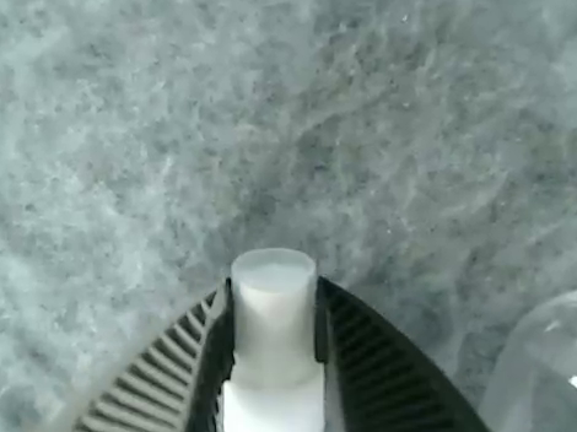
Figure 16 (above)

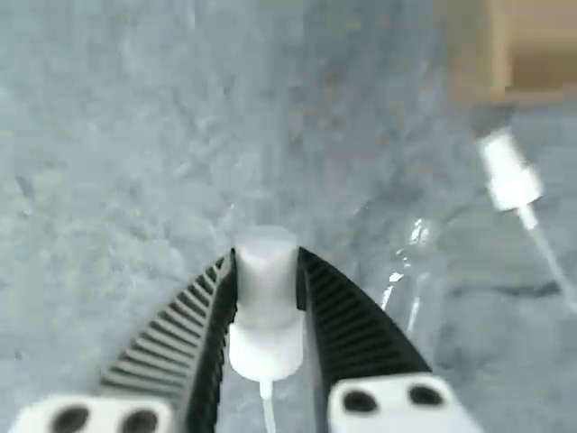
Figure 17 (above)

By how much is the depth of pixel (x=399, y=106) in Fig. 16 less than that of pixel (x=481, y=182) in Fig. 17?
4.2 inches
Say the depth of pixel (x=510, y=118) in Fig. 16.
Approx. 4.7 inches
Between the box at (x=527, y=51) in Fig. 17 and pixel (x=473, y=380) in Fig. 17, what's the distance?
Approx. 7.5 inches
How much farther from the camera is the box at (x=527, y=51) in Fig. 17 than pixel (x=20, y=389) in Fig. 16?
3.4 inches
